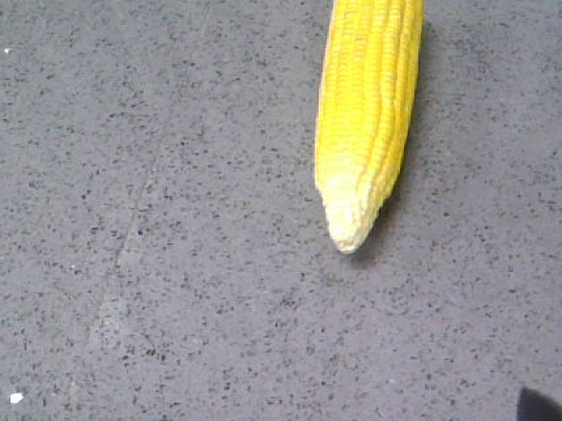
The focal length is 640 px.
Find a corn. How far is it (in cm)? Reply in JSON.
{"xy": [369, 73], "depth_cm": 31.2}
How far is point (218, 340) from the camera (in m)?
0.28
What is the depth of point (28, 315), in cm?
29.0
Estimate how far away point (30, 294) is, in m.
0.29
